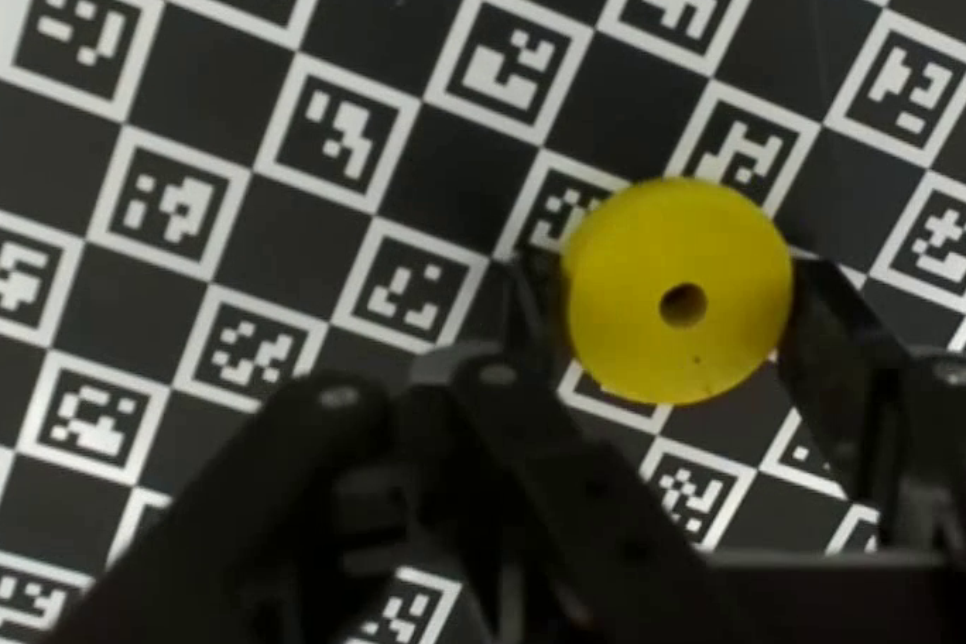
the holed yellow disc seen at (678, 270) how wide
In millimetres, please.
35mm

Could you estimate how far the holed yellow disc seen at (678, 270) is from the camera? In millimetres, please.
156mm

